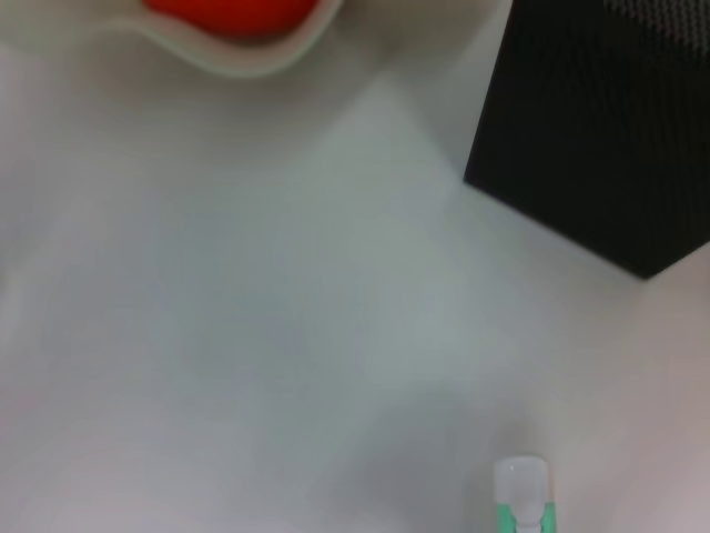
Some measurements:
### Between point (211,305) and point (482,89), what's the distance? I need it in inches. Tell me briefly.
Somewhere around 4.8 in.

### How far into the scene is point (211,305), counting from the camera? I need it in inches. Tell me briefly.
Roughly 9.0 in from the viewpoint.

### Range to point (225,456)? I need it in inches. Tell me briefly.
Somewhere near 8.6 in.

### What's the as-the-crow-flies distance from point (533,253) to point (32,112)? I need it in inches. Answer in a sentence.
It's about 7.3 in.

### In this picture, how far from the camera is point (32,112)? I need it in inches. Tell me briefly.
9.8 in.

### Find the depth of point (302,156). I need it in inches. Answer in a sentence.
The camera is 9.4 in from point (302,156).

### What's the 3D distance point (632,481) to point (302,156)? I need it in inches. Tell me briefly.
approx 6.0 in

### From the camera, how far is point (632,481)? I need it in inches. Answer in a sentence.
Point (632,481) sits about 8.3 in away.

